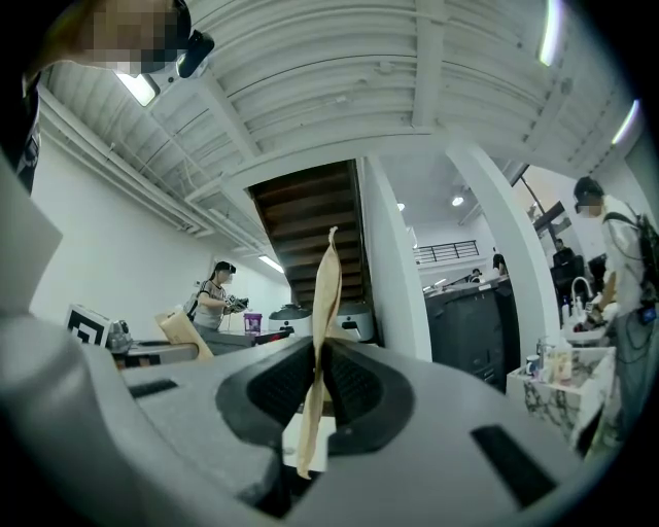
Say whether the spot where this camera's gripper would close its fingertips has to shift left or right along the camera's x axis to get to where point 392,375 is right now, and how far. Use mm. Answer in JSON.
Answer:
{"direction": "right", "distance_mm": 40}

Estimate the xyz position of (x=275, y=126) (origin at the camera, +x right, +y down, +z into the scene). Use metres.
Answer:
(-0.442, -1.282, 1.147)

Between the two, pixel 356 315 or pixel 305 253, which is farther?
pixel 305 253

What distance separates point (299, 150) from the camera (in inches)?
48.10

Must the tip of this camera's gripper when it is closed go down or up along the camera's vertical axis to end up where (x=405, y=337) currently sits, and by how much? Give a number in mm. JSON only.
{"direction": "down", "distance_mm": 465}

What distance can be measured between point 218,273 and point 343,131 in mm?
1943

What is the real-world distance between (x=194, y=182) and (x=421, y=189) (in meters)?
6.370

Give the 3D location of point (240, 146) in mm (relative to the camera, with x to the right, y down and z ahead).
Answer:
(-748, -1056, 1123)

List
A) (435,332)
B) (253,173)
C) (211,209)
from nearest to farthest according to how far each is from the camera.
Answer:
(435,332) < (253,173) < (211,209)

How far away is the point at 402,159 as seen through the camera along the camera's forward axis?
3692 millimetres

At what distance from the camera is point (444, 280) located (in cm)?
546.7

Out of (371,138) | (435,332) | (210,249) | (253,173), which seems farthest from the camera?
(210,249)

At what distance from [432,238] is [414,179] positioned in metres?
3.201

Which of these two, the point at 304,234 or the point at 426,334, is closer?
the point at 426,334

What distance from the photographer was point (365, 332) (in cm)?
151.2

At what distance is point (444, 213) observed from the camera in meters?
5.854

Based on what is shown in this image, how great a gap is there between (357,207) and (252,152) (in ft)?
4.155

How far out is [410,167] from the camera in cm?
394.6

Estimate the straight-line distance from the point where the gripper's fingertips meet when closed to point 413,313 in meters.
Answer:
0.917

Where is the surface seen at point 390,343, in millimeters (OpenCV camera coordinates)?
(703, 836, 1424)

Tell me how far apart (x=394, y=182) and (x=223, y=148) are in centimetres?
498.4

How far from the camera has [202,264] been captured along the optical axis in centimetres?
222.5

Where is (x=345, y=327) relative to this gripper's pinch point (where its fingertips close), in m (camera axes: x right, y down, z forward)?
(0.250, 0.645, 1.468)

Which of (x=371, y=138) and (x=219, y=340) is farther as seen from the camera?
(x=371, y=138)

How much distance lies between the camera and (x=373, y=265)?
226.2 centimetres

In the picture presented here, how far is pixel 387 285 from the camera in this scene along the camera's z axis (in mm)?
1414

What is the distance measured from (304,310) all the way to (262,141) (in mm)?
1901
